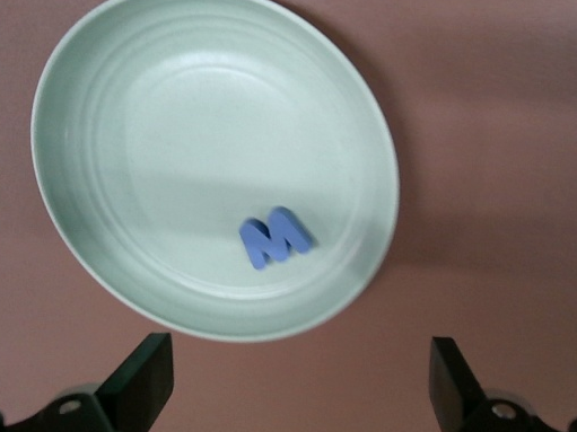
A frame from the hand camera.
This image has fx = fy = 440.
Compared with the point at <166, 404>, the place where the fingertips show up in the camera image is higher.
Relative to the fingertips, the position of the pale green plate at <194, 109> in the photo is higher.
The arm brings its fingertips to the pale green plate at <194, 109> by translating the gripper 2.5 inches left, 4.0 inches up and 3.3 inches forward.
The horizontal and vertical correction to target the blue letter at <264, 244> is 1.1 inches left and 1.0 inches up.
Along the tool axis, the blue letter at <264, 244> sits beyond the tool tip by 3.7 inches.
